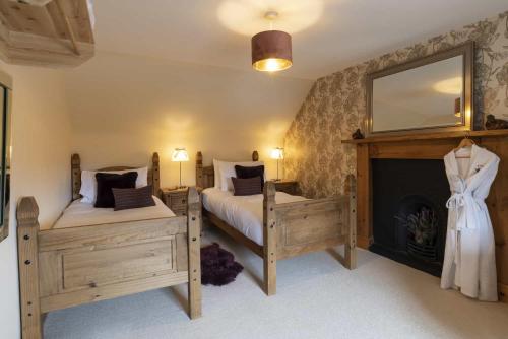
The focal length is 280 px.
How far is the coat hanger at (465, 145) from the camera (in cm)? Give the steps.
Edge pixels: (470, 137), (455, 158)
True size ≈ 20.8 cm
Apparent size = √((470 - 455)² + (158 - 137)²) = 26 px
Depth = focal length · true size / apparent size = 280 · 20.8 / 26 = 224.0 cm
